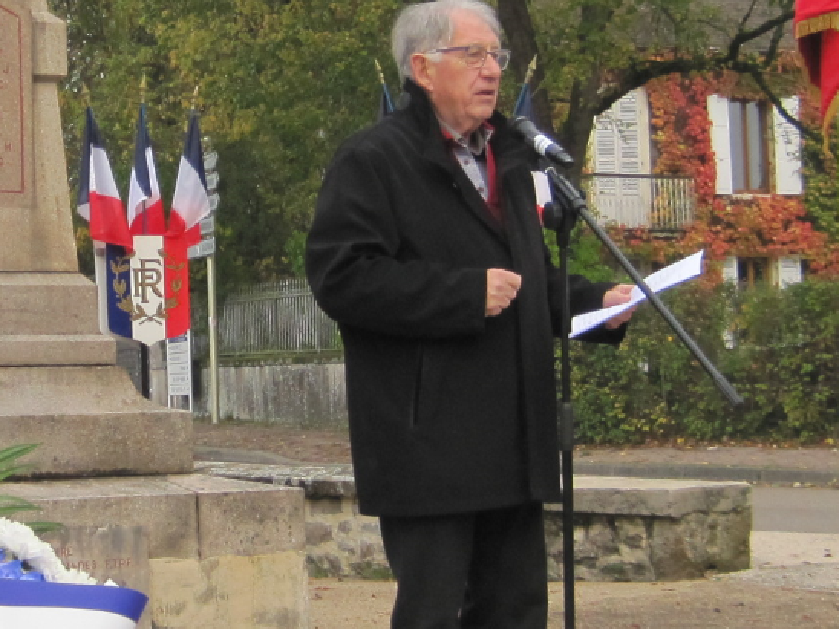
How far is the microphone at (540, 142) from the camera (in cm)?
750.8
